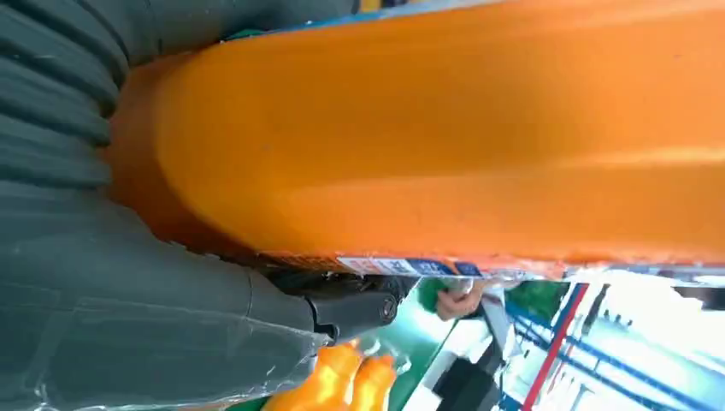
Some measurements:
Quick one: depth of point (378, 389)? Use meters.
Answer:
0.477 m, roughly.
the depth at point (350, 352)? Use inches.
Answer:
15.8 in, roughly.
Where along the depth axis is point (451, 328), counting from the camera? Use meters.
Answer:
Approximately 0.815 m.
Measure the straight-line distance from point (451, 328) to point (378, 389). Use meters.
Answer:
0.383 m or so.
